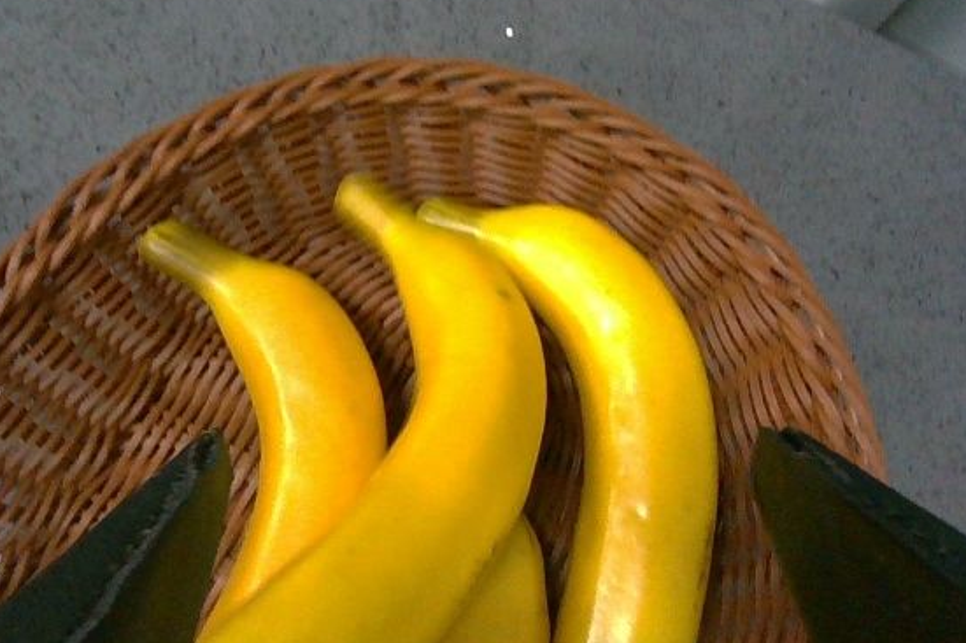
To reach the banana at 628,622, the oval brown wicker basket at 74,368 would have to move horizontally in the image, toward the right.
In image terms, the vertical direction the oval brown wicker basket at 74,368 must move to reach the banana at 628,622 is down.
